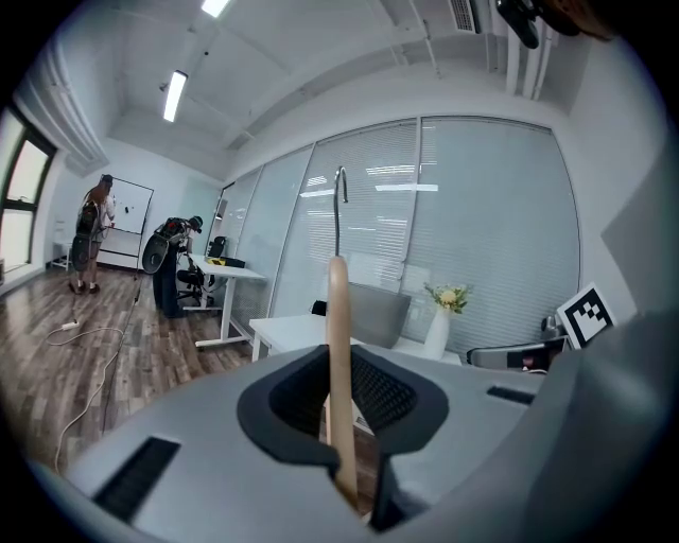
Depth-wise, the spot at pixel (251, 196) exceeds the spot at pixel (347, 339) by 6.7 feet.
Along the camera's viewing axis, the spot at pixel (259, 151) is 8.0 feet out.
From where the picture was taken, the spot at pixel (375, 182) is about 3.6 feet away.
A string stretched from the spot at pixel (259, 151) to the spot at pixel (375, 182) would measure 8.9 feet.
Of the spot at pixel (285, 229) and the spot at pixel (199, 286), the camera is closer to the spot at pixel (285, 229).
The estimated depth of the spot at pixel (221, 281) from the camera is 7.3 feet.
